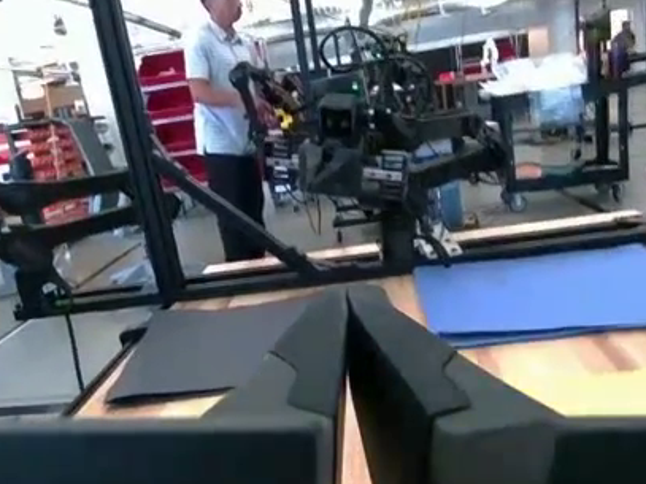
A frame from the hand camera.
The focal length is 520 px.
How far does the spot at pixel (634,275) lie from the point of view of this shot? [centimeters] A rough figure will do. 62 cm
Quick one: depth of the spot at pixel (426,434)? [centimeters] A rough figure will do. 6 cm
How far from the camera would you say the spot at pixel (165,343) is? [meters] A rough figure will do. 0.64 m
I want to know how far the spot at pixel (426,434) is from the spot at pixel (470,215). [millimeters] 3469 mm
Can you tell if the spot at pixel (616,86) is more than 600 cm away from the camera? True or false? False
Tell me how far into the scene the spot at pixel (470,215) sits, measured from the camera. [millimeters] 3392 mm
